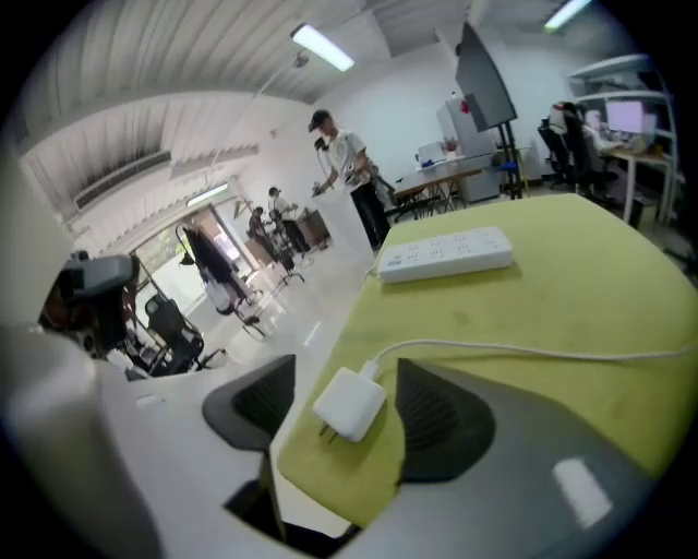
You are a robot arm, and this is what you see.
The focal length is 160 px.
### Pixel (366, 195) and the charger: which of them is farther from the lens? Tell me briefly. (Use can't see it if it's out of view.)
From the camera's viewpoint, the farther of pixel (366, 195) and the charger is pixel (366, 195).

